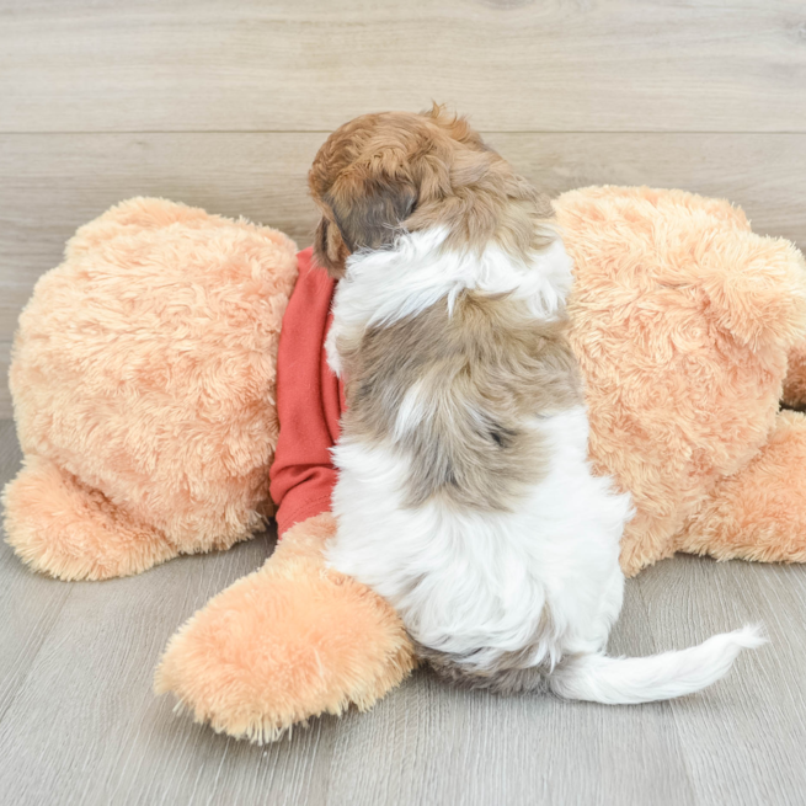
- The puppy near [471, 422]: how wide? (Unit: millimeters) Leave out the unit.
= 119
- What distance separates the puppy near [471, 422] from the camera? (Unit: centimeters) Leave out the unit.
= 60.0
